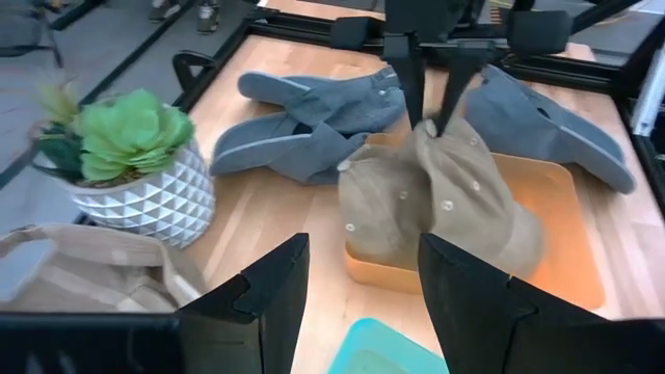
Q1. To make the hat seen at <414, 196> bump the grey cap seen at <301, 150> by a sideways shove, should the shove go rightward or leftward, as the camera sees it?
A1. leftward

Q2. If the hat were slid straight toward the grey cap seen at <301, 150>, would it move right or left across the image?
A2. left

